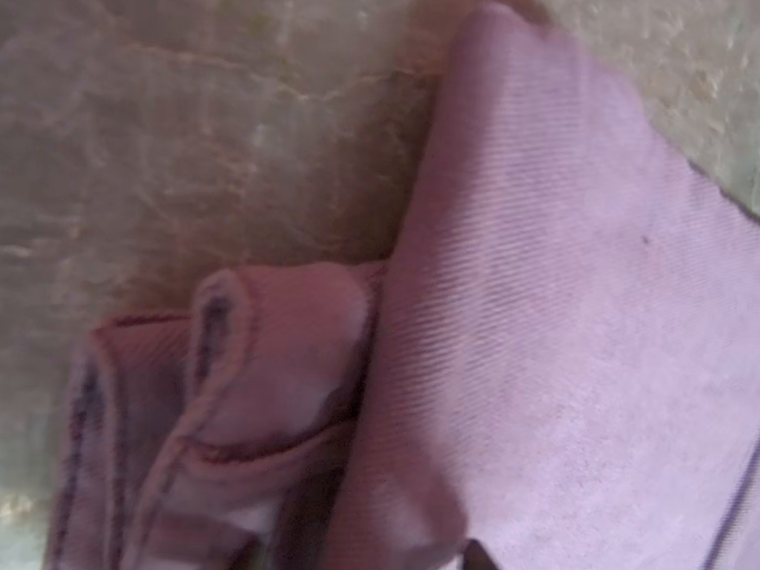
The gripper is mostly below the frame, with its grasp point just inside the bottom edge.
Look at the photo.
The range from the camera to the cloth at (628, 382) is 11.5 cm.
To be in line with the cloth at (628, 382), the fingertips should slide 7.4 cm right.
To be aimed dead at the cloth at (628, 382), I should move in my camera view up.
